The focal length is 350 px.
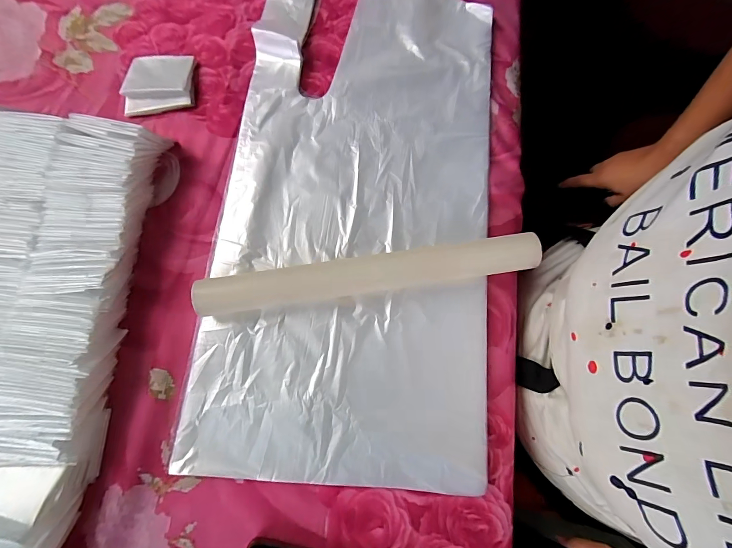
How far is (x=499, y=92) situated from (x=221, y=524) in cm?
58.2

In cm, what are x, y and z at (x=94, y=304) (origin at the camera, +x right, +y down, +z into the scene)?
(-27.2, 3.0, 35.3)

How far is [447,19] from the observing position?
47.1 centimetres

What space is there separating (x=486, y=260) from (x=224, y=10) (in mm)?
488

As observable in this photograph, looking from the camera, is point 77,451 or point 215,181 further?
point 215,181

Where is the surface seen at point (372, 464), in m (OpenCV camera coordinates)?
(0.006, 0.187, 0.347)

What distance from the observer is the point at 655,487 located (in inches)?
7.82

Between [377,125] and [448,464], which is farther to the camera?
[377,125]

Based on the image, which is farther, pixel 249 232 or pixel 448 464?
pixel 249 232

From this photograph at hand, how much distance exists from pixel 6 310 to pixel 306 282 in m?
0.294

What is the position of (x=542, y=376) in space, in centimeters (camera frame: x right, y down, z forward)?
(18.5, 10.8, 37.0)

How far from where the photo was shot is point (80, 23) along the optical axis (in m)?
0.477

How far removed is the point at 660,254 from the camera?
0.716ft

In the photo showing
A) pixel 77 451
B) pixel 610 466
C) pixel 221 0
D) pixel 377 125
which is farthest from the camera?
pixel 221 0

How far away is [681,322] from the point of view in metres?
0.202

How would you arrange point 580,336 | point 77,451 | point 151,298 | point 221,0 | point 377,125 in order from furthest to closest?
point 221,0, point 377,125, point 151,298, point 77,451, point 580,336

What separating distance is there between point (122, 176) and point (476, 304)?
0.405 metres

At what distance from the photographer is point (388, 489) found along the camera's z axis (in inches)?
13.65

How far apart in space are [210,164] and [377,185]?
0.207m

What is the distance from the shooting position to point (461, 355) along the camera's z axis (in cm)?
37.4

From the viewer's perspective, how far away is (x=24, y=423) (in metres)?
0.320

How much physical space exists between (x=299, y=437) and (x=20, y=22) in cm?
65.9

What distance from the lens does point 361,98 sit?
0.445 metres
